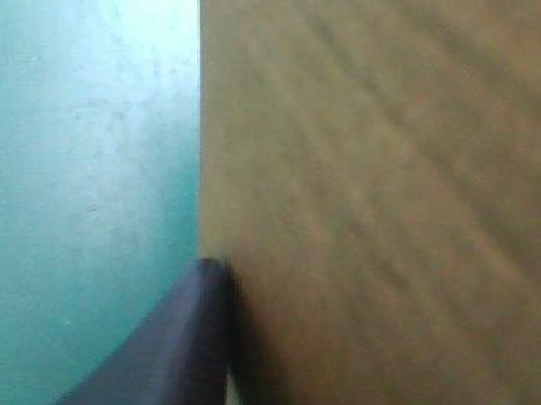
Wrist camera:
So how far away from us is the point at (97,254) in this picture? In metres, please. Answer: 0.324 metres
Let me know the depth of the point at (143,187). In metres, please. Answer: 0.330 metres
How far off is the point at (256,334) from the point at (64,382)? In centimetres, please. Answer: 23.5 centimetres
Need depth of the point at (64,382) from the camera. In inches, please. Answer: 12.5 inches
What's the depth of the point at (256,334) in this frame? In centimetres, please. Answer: 10.6 centimetres
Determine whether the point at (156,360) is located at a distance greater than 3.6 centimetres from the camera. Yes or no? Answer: Yes
